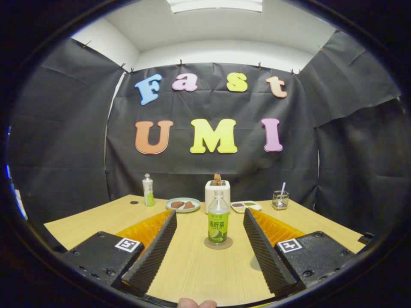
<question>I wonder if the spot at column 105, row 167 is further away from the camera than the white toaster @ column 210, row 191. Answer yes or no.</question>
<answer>yes</answer>
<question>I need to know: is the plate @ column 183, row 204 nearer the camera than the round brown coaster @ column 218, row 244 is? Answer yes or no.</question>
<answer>no</answer>
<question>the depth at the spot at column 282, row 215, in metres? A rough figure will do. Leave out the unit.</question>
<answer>0.51</answer>
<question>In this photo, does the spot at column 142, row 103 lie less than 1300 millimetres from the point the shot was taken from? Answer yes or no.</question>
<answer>yes</answer>
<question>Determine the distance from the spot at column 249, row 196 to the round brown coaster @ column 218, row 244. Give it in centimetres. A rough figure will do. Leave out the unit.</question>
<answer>62</answer>
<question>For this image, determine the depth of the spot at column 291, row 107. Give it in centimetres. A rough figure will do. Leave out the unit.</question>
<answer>91</answer>
